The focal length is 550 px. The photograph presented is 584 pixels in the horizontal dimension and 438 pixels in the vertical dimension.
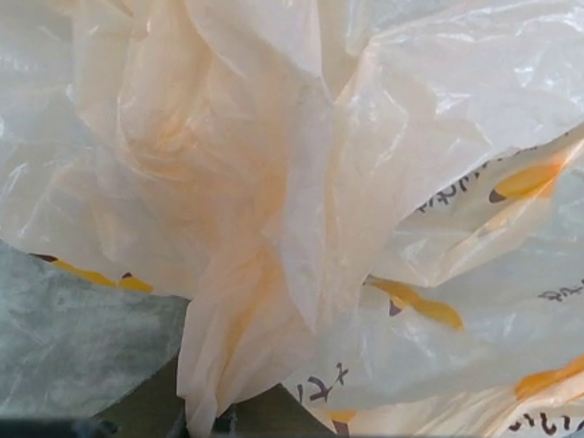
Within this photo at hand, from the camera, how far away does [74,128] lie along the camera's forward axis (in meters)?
0.176

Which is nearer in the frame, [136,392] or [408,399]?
[136,392]

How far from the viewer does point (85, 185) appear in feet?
0.587

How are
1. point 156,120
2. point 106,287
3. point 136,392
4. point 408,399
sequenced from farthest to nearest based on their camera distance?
point 408,399
point 106,287
point 156,120
point 136,392

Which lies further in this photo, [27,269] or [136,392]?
[27,269]

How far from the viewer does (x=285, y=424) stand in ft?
0.253

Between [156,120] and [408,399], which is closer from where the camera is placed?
[156,120]

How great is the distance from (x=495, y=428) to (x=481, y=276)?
0.226 ft

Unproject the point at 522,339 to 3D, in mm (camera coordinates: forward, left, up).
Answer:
(253, -105, -56)

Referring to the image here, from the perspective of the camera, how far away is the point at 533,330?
255 mm

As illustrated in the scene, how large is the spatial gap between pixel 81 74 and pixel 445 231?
0.527 ft

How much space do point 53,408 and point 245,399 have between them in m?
0.135

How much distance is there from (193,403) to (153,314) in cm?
12.2

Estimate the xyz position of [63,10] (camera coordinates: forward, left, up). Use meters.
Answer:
(0.169, 0.071, 0.065)

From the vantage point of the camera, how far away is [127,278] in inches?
7.44

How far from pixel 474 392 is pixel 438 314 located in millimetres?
43

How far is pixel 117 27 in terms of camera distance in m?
0.169

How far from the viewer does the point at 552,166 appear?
0.842 feet

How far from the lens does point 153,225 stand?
0.181 m

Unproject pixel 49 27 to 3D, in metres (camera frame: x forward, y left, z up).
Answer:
(0.171, 0.077, 0.061)

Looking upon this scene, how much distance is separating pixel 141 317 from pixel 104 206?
4.6 centimetres

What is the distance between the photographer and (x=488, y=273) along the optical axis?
9.93 inches

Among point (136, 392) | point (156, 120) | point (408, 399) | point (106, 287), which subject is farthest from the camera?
point (408, 399)
